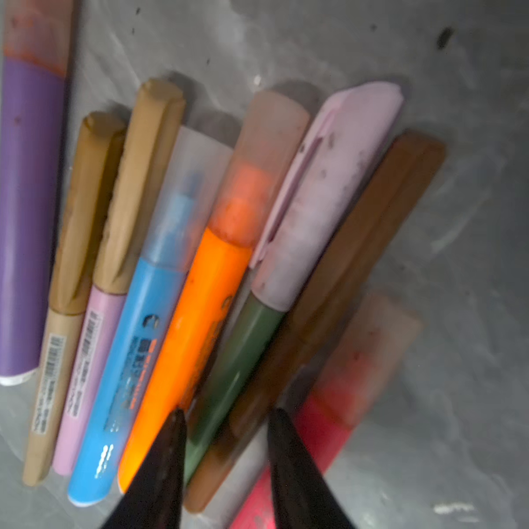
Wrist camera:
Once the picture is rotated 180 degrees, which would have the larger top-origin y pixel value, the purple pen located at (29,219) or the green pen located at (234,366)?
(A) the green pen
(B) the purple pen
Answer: (B)
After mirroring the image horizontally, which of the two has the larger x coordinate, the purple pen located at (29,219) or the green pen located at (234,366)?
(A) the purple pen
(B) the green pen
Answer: (A)
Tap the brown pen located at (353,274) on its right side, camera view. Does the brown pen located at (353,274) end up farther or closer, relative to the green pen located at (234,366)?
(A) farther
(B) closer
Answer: (B)
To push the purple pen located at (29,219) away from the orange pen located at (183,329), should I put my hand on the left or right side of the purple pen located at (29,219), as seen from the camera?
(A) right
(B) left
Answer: (A)
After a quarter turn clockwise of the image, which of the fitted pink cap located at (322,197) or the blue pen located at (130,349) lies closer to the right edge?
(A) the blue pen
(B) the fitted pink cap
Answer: (B)
